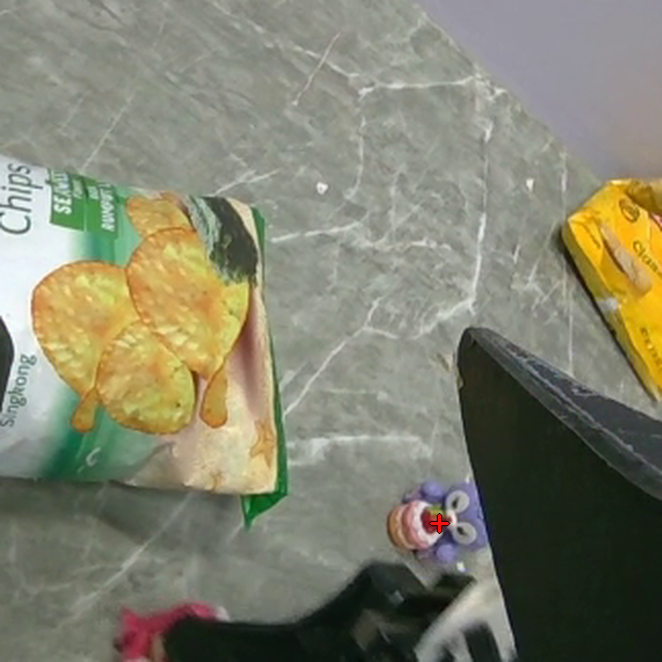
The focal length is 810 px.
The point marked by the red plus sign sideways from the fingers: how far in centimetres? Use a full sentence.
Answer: Centering the tool tip on the point marked by the red plus sign calls for a sideways translation of 10.5cm right.
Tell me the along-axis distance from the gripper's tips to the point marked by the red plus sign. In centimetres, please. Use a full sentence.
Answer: The gripper's remaining advance to be level with the point marked by the red plus sign is 8.6cm.
